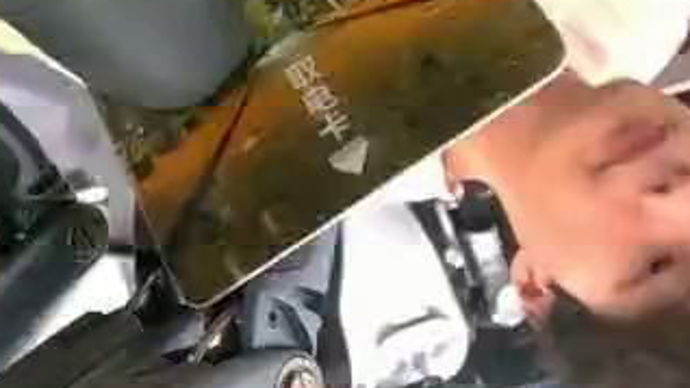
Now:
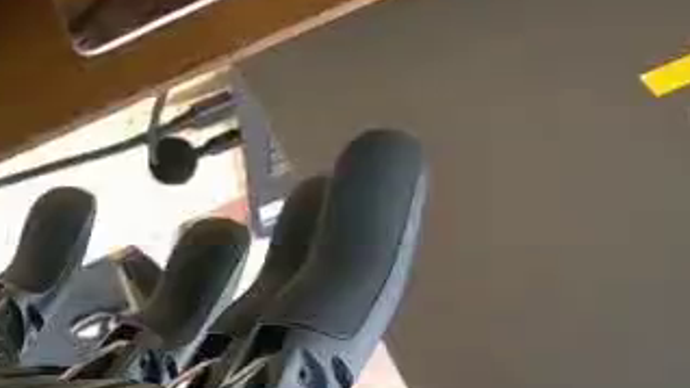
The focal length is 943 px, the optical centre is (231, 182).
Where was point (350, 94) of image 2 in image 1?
out of view
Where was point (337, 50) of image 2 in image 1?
out of view
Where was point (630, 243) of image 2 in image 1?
out of view
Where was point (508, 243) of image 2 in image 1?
out of view
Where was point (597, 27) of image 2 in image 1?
out of view
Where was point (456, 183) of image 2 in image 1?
out of view
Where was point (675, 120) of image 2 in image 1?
out of view
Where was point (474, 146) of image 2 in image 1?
out of view
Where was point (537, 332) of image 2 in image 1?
out of view
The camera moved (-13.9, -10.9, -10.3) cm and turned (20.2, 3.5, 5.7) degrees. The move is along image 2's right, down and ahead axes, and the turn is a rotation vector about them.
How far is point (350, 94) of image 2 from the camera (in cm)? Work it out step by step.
Match in image 1: out of view, so can't triangulate
Estimated depth ≈ 39.3 cm
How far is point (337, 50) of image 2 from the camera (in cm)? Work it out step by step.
Match in image 1: out of view, so can't triangulate
Estimated depth ≈ 40.7 cm
